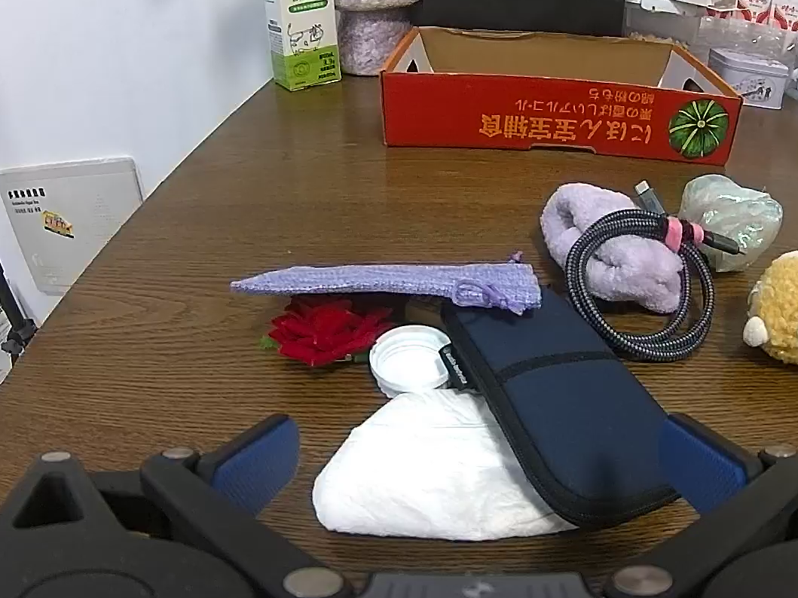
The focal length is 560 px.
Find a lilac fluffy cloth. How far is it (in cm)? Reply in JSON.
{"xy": [631, 269], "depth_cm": 28.6}
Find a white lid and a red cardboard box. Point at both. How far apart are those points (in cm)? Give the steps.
White lid: pixel (405, 361), depth ≈ 25.5 cm
Red cardboard box: pixel (605, 96), depth ≈ 45.7 cm
Offset in the image plane ≈ 24.1 cm
Depth offset = 45.7 - 25.5 = 20.2 cm
Total distance = √(offset in the image plane² + depth offset²) = √(24.1² + 20.2²) = 31.4 cm
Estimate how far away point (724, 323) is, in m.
0.308
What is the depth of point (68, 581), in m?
0.047
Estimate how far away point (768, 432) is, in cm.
24.1
